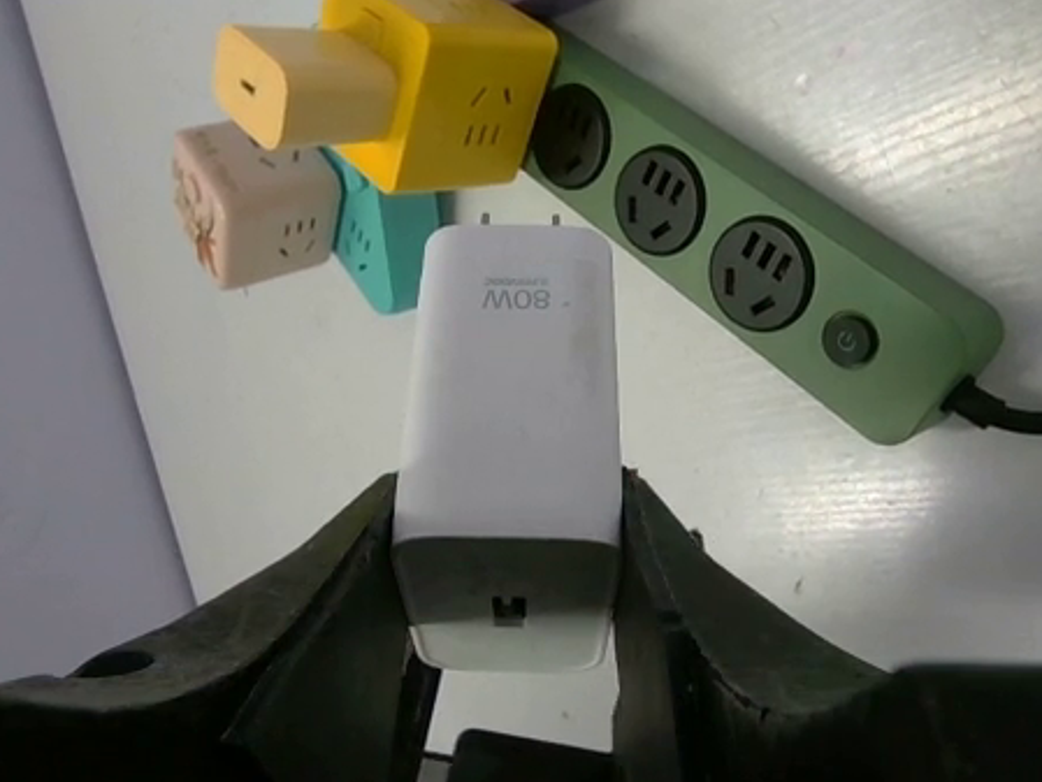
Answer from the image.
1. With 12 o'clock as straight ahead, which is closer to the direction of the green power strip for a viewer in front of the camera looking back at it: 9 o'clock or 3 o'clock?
9 o'clock
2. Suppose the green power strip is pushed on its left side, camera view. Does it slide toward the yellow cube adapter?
No
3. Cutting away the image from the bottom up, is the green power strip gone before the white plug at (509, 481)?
No
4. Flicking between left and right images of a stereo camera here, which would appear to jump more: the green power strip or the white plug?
The white plug
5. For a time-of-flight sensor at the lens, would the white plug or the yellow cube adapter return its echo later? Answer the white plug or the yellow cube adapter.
The yellow cube adapter
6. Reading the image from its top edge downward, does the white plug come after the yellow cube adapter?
Yes
